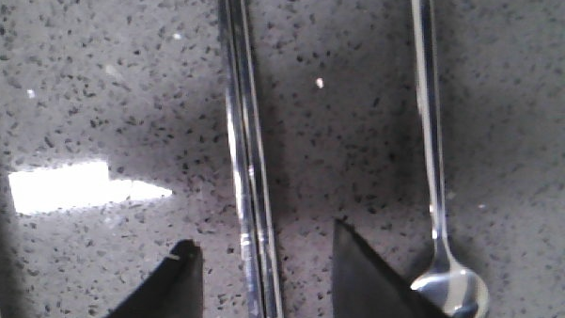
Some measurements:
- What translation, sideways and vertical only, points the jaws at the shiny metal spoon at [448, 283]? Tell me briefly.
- 6.5 cm to the right and 3.7 cm down, roughly.
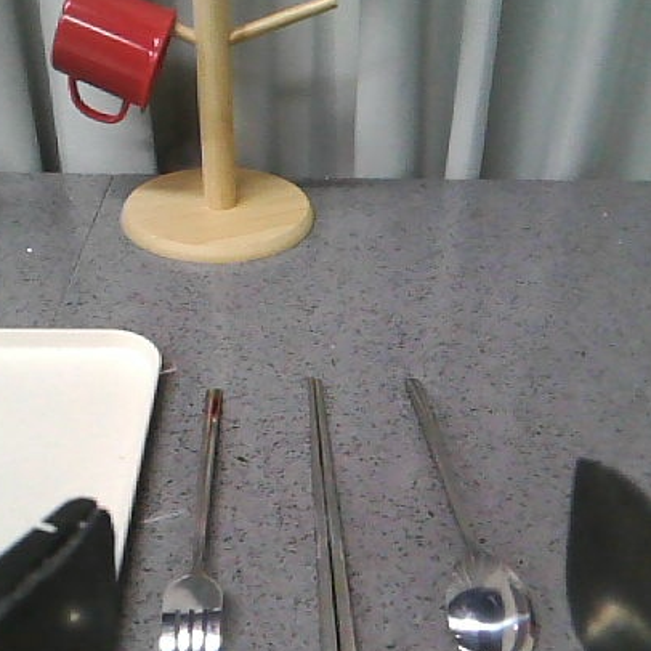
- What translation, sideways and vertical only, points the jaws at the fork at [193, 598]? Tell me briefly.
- 6.1 cm to the left and 14.6 cm down, roughly.
